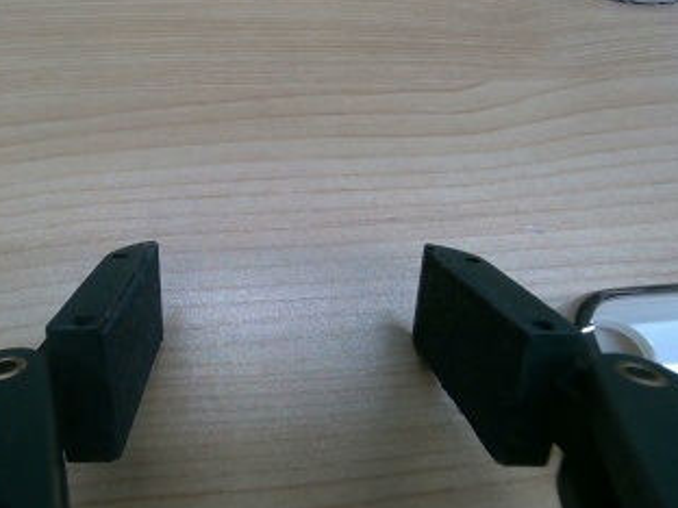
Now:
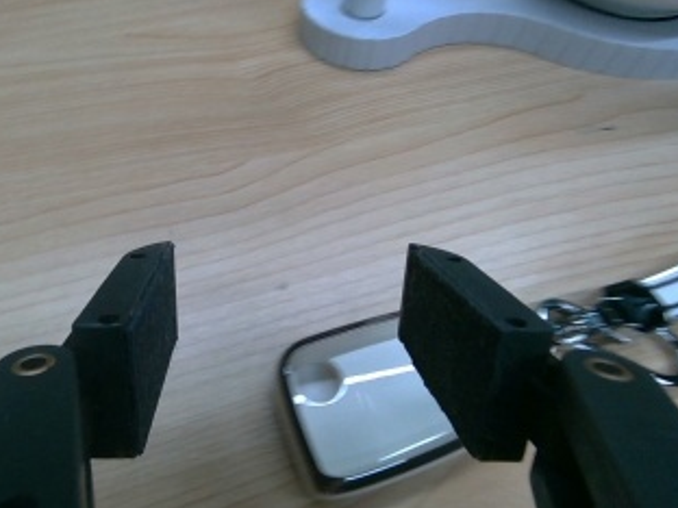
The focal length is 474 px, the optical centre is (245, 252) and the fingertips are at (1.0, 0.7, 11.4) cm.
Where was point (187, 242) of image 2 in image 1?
[413, 159]
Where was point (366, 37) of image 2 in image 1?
out of view
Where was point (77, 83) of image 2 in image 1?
out of view
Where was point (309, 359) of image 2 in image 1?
[601, 321]
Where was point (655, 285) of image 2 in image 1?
out of view
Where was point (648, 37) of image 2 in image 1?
out of view
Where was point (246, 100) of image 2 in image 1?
[481, 17]
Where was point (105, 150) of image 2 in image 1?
[314, 46]
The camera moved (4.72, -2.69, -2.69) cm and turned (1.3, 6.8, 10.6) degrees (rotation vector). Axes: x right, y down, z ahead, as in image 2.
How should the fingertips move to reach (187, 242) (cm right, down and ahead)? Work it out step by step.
Match in image 1: (413, 159)
Lens distortion: small
With the camera's turn undone = (413, 159) rotated by (-1.3, -6.8, -10.6) degrees = (334, 150)
Shift in x = 334 - 187 = 147 px
Pixels from centre = 334 - 245 = 89 px
Depth = (focal length · move right - pixels from centre · move ahead) / shift = (474 · 4.72 - 89 · (-2.69)) / 147 = (2237.28 - (-239.41)) / 147 = 2476.69 / 147 = 16.8 cm
Right of the camera = (x - centre x) · depth / focal length = (187 - 245) · 16.8 / 474 = -2.1 cm
Down from the camera = (y - centre y) · depth / focal length = (242 - 252) · 16.8 / 474 = -0.4 cm
From the fingertips = (right, down, depth) - fingertips = (-2.1, -0.4, 16.8) - (1.0, 0.7, 11.4) = (-3.1, -1.1, 5.4) cm
If I closed now, would that point be between the fingertips? no
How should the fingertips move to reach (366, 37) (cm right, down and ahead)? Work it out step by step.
Match in image 1: out of view, so can't triangulate
Depth ≈ 20.6 cm
Right of the camera = (x - centre x) · depth / focal length = (366 - 245) · 20.6 / 474 = 5.3 cm
Down from the camera = (y - centre y) · depth / focal length = (37 - 252) · 20.6 / 474 = -9.3 cm
From the fingertips = (right, down, depth) - fingertips = (5.3, -9.3, 20.6) - (1.0, 0.7, 11.4) = (4.3, -10.0, 9.2) cm
If I closed now, would that point be between the fingertips? no
